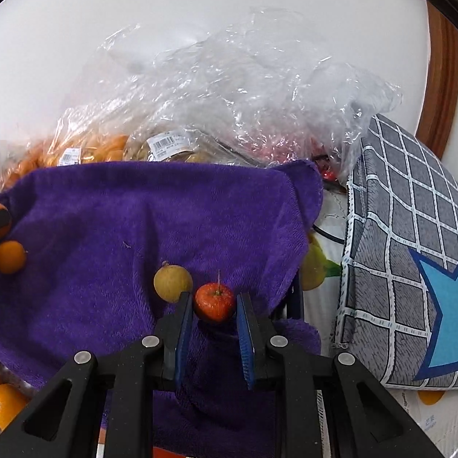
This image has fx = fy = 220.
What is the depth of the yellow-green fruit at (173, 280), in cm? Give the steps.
True size ≈ 2.4 cm
Edge pixels: (157, 293), (187, 270)
Size in the image = sqrt((187 - 157)^2 + (293 - 270)^2) = 38 px
Distance from the camera = focal length * true size / size in the image = 220 * 2.4 / 38 = 13.9 cm
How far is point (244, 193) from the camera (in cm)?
19.2
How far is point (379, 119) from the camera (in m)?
0.198
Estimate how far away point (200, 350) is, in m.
0.114
